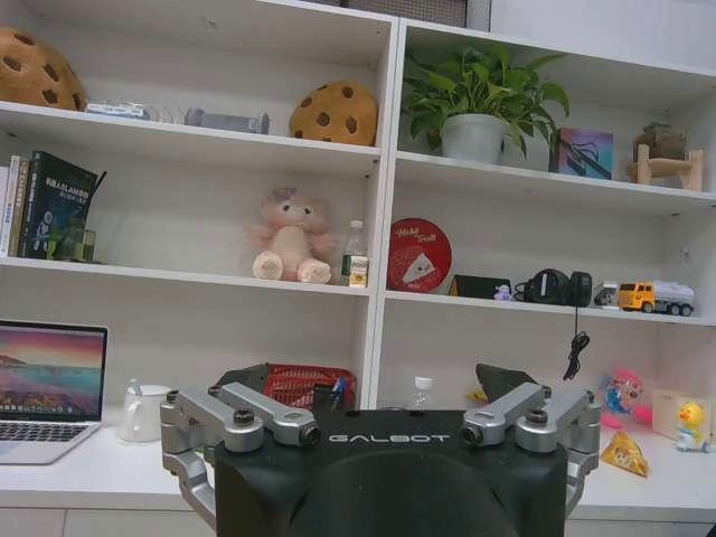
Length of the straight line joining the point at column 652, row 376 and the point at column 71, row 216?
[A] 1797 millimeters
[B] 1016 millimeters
A
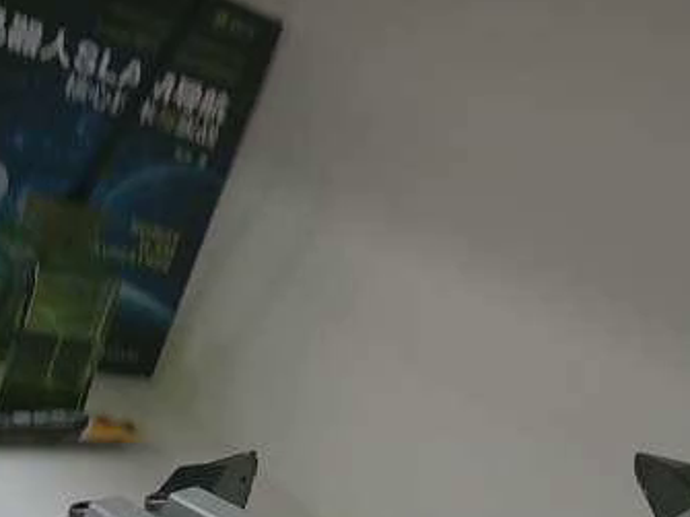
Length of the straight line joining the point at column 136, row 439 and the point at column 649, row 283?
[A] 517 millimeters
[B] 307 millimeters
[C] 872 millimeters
B
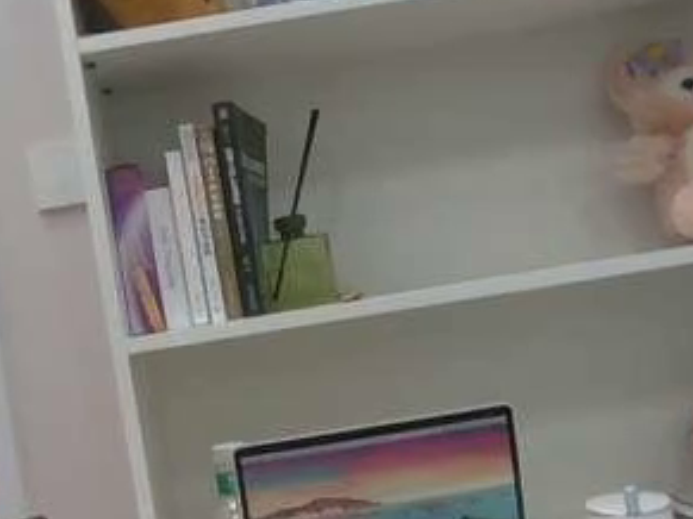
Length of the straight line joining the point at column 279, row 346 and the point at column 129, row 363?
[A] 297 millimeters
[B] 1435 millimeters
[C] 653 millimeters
A
